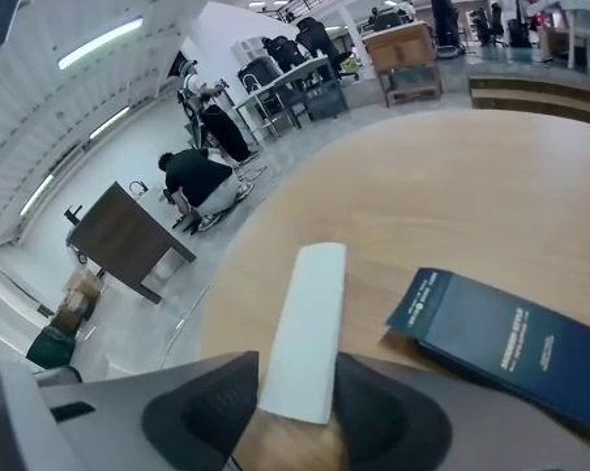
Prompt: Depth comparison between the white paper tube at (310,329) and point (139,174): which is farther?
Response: point (139,174)

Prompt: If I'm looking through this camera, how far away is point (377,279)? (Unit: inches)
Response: 5.0 inches

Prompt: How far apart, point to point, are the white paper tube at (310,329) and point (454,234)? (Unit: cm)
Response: 12.0 centimeters

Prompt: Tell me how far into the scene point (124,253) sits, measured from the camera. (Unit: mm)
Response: 1007 millimeters

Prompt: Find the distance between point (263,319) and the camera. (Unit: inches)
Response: 5.9 inches

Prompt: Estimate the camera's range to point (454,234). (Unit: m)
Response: 0.118 meters

